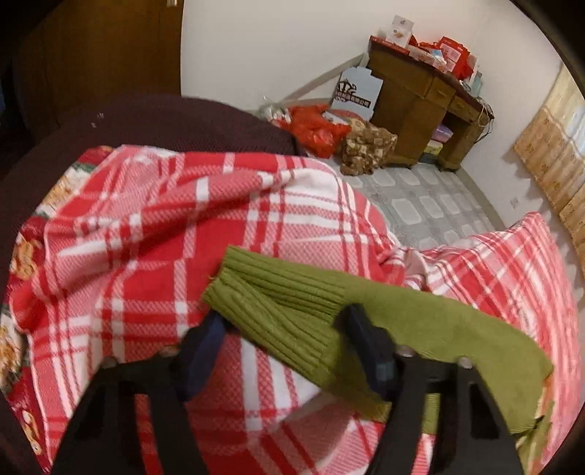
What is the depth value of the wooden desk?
Around 0.854 m
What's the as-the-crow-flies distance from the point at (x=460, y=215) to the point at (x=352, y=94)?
Around 1.110 m
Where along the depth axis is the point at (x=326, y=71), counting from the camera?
Around 1.050 m
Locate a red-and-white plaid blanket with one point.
(x=153, y=234)
